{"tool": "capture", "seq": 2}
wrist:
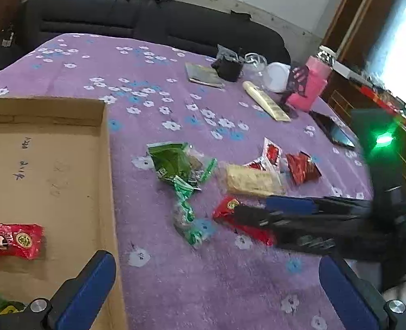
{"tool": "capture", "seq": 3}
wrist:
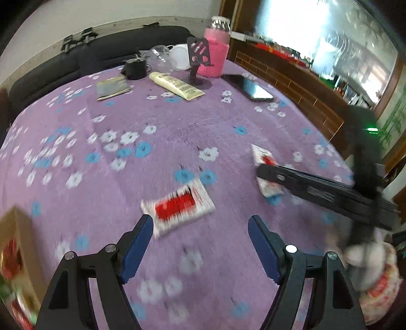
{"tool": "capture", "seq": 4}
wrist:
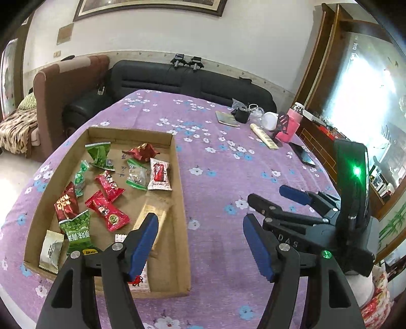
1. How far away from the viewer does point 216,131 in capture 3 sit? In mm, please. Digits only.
242
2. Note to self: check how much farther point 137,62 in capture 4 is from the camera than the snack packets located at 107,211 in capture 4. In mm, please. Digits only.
1027
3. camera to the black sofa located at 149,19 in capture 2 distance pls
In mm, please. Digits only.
1262
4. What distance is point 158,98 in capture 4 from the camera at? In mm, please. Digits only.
599
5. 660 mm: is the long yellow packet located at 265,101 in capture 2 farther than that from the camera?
no
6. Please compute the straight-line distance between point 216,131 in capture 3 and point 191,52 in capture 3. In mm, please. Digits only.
214
